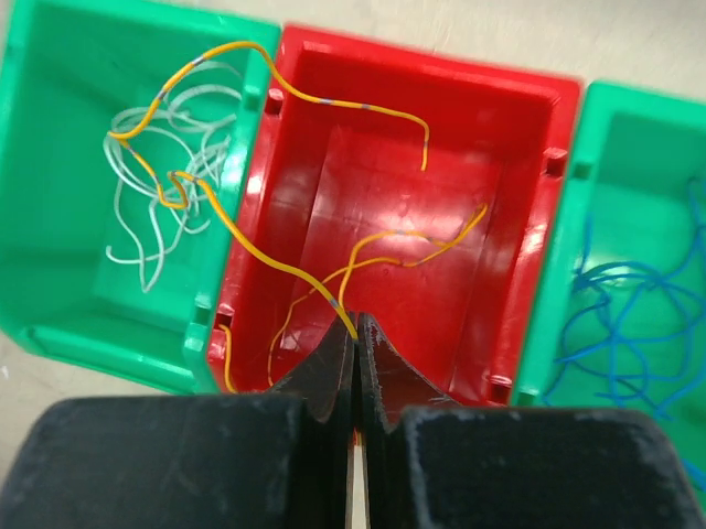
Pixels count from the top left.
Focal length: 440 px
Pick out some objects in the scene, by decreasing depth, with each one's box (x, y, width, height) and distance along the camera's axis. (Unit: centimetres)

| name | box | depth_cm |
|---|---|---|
| white cable | [103, 62, 139, 231] | 25.1 |
| red plastic bin | [207, 25, 374, 379] | 24.6 |
| blue cable | [542, 179, 164, 242] | 22.8 |
| green plastic bin | [0, 0, 280, 393] | 20.7 |
| green plastic bin | [513, 83, 193, 388] | 18.8 |

